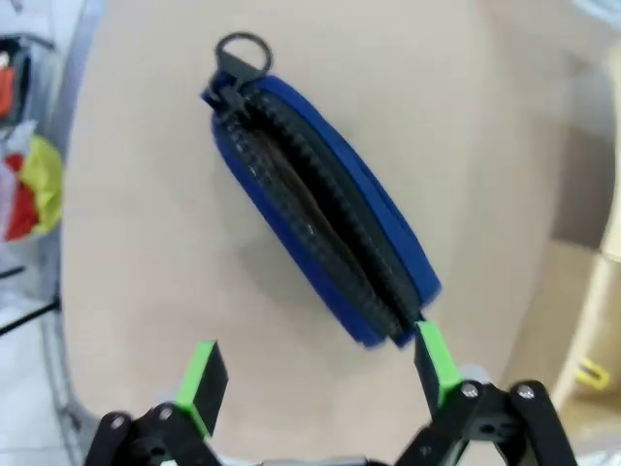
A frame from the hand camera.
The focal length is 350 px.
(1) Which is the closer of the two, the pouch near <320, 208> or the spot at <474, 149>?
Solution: the pouch near <320, 208>
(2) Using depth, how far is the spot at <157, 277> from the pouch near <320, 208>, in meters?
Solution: 0.185 meters
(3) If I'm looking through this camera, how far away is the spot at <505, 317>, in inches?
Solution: 12.4 inches
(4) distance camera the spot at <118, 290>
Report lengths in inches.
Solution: 12.1 inches
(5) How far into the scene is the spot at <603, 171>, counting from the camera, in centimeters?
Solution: 29.2 centimeters
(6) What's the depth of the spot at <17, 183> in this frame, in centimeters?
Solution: 90.6 centimeters
